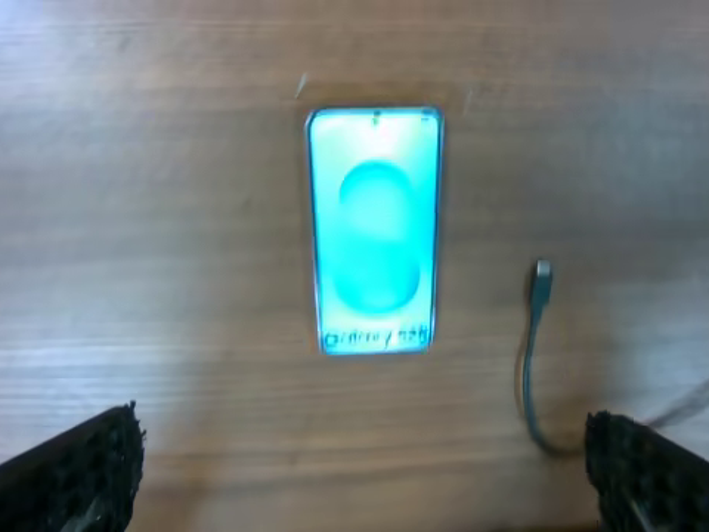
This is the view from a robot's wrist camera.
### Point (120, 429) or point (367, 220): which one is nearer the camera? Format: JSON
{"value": "point (120, 429)"}

